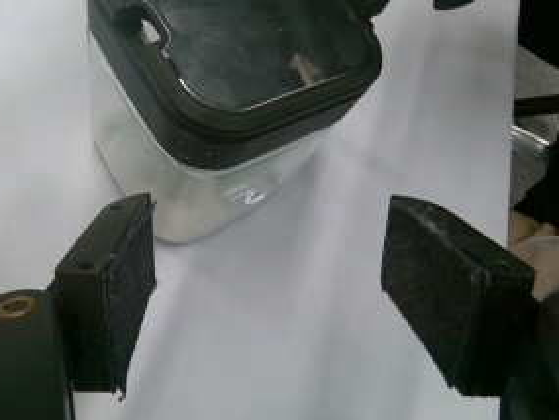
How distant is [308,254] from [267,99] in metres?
0.097

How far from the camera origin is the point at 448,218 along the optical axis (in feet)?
0.311

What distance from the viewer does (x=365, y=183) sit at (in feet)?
0.741

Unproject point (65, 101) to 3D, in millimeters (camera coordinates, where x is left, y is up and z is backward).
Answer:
(97, 50, -184)

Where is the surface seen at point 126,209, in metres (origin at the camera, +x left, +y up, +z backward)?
(0.035, 0.000, -0.093)

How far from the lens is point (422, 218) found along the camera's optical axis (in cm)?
9.5

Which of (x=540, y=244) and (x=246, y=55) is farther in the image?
(x=540, y=244)

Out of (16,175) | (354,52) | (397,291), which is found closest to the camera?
(397,291)

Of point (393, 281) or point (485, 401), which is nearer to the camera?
point (393, 281)

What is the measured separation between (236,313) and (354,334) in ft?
0.178

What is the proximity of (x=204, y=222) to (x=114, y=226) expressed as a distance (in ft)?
0.266

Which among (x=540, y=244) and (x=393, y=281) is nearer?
(x=393, y=281)

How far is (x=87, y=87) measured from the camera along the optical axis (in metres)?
0.191

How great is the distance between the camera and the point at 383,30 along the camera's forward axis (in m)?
0.276

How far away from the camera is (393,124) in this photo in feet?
0.815

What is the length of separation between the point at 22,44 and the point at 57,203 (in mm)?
84

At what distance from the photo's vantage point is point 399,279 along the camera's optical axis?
10.3 cm

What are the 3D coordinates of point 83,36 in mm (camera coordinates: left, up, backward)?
(97, 86, -201)

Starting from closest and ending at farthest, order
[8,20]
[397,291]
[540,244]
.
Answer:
1. [397,291]
2. [8,20]
3. [540,244]

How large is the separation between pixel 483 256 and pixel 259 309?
0.114 m

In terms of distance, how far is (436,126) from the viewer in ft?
0.851

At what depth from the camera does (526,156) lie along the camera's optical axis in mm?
1323

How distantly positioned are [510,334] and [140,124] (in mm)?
106
